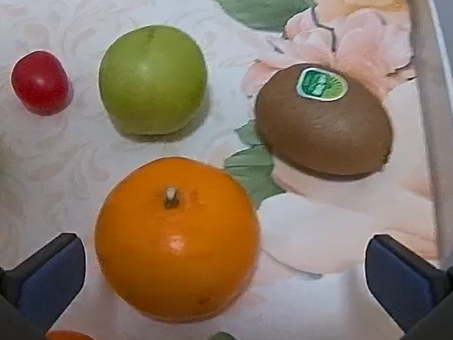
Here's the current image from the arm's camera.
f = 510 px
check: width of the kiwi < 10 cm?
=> yep
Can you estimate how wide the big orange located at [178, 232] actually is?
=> around 5.8 cm
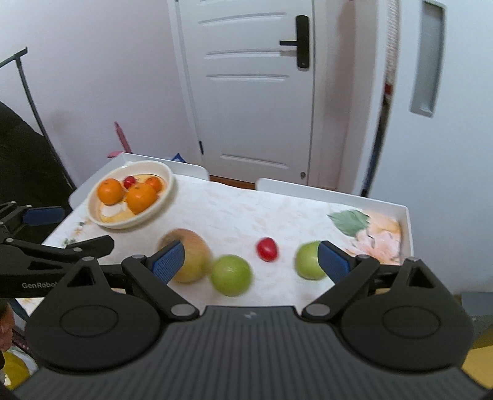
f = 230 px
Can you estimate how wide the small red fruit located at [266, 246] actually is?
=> around 2.9 cm
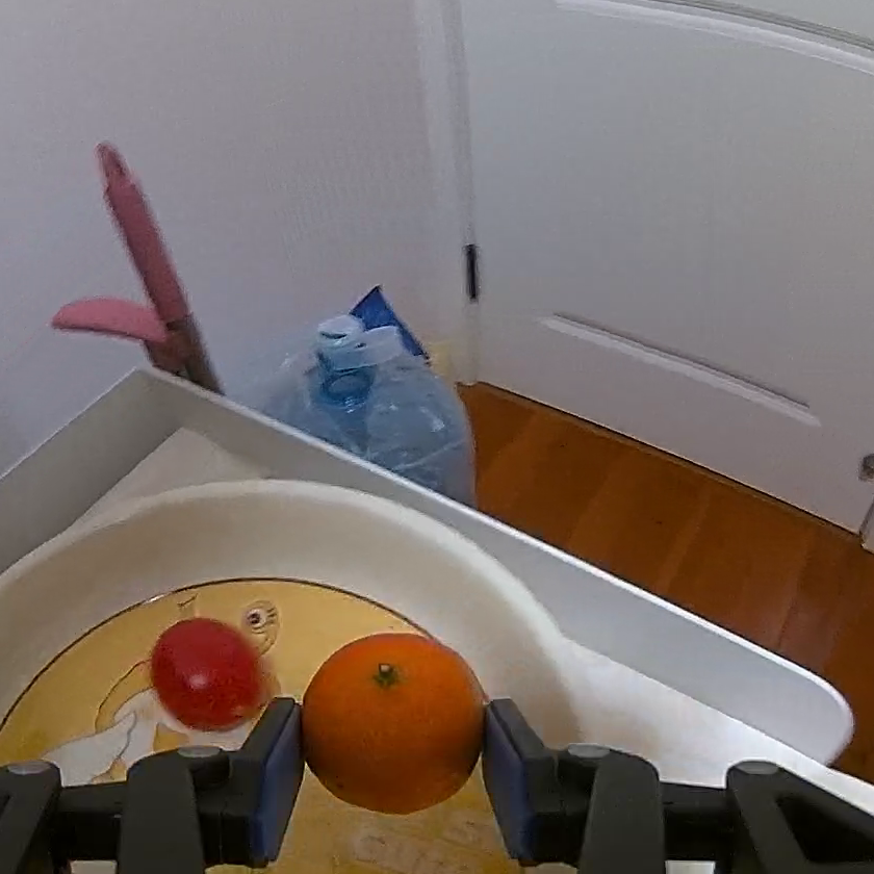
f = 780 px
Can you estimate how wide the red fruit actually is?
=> around 3.0 cm
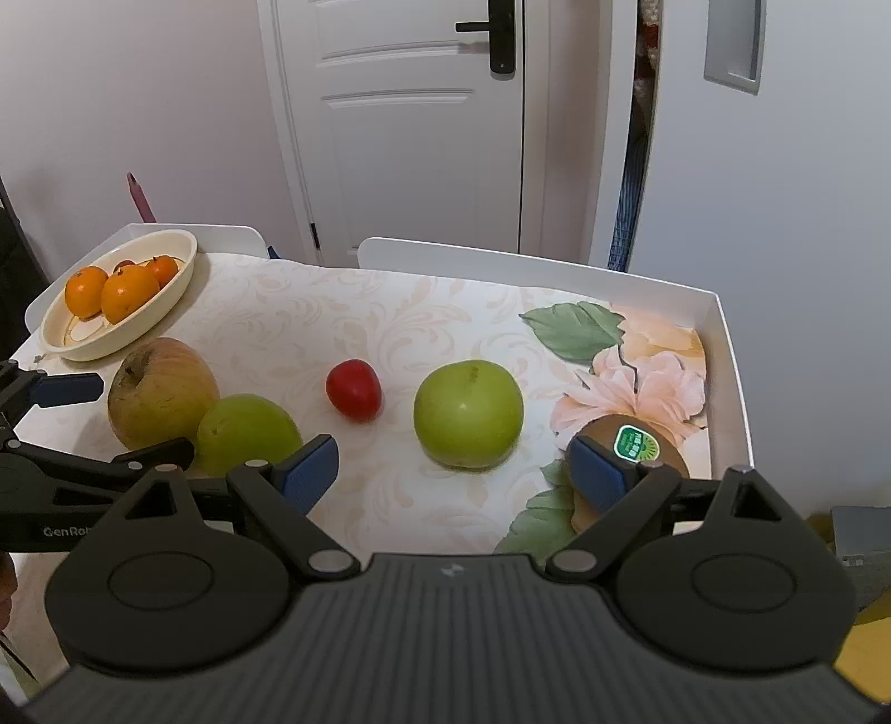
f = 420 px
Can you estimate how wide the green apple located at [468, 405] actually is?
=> around 5.1 cm
